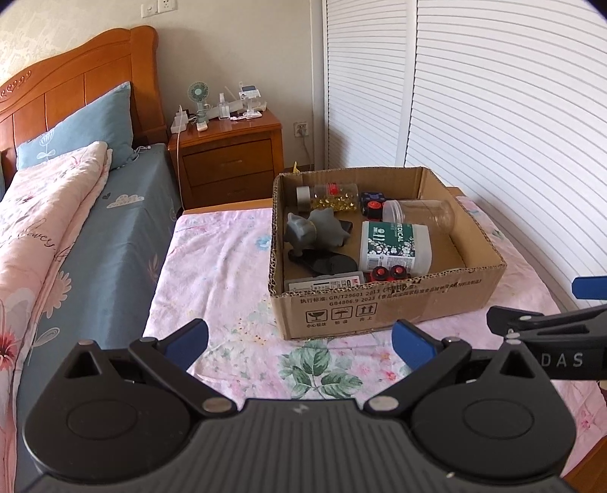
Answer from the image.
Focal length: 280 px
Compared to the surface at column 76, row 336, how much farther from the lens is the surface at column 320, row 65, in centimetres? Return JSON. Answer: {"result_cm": 87.5}
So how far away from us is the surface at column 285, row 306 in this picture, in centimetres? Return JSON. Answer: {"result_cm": 25.0}
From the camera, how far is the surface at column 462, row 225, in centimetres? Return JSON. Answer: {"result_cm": 33.4}
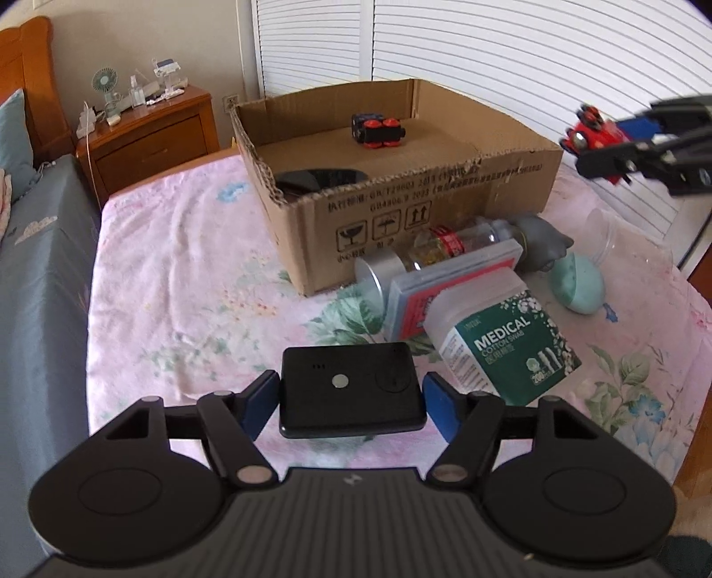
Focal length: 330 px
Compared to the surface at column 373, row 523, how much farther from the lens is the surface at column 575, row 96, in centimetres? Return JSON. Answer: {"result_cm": 32.7}
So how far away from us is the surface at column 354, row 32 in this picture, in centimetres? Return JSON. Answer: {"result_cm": 66.9}
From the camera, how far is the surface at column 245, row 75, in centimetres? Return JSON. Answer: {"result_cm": 119.0}
